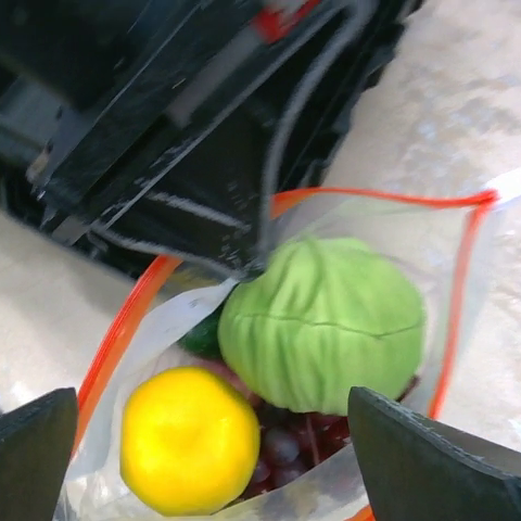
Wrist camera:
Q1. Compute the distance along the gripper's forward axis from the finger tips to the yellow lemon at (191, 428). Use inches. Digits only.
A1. 1.3

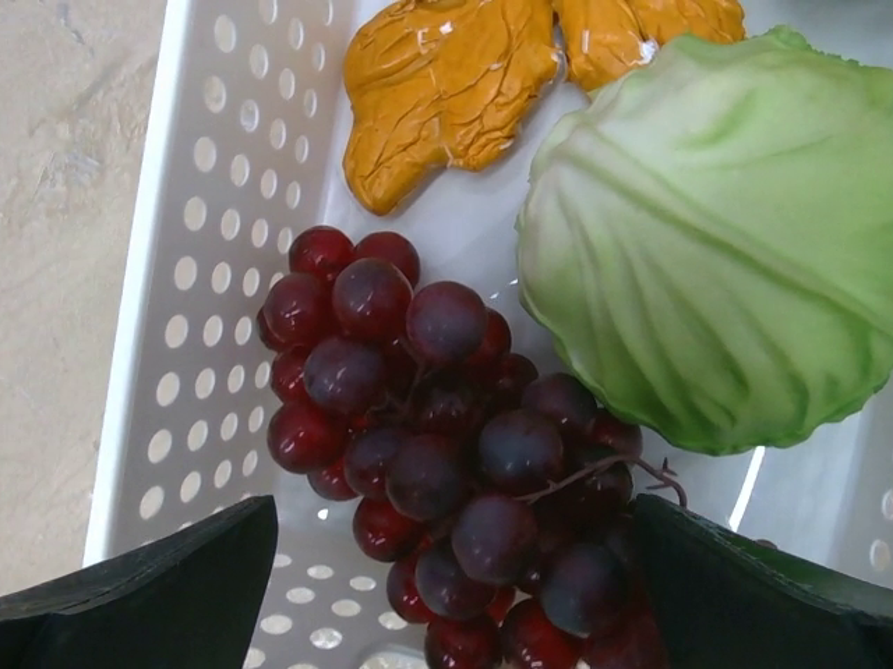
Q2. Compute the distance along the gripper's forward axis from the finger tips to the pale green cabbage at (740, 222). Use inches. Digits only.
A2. 0.5

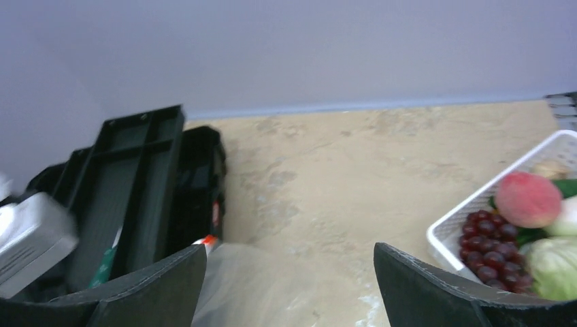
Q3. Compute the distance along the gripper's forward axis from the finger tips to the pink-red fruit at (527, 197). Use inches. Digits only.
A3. 6.7

